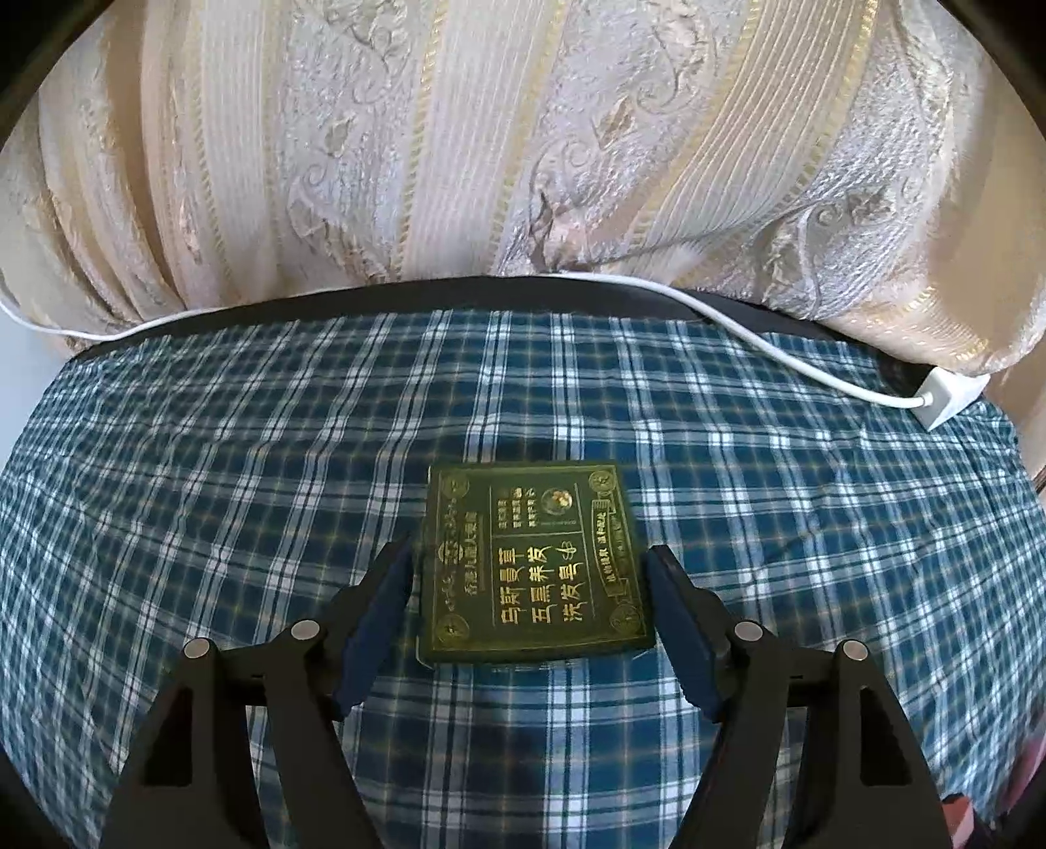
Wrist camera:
Can you tell whether the dark green box at [535, 562] is broader than 1 in?
Answer:
yep
How far into the scene is the cream patterned curtain at [523, 144], counting from the camera (inches)? Roughly is fine. Reply in plain English.
Answer:
Its depth is about 7 in.
depth from camera for the dark green box at [535, 562]
(in inches) Roughly is fine. Reply in plain English.
Answer:
The depth is 4 in.
